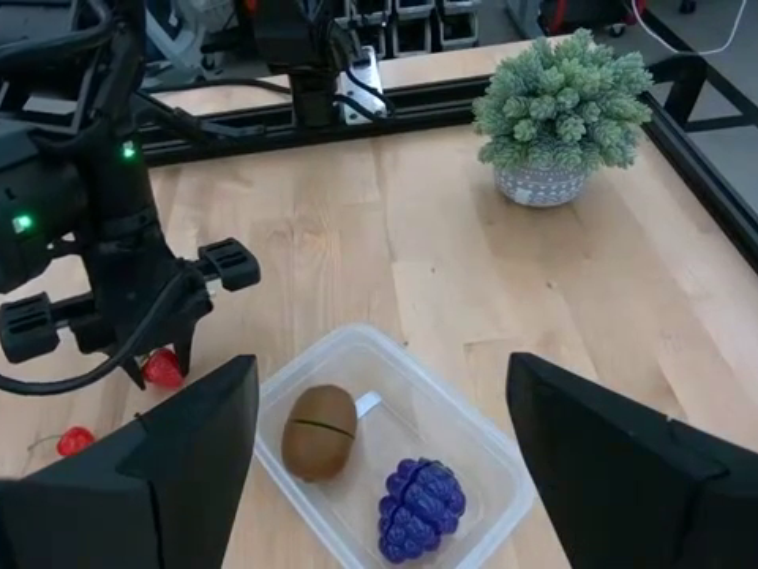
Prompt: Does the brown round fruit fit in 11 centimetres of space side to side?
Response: Yes

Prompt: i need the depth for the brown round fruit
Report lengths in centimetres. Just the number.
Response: 33.8

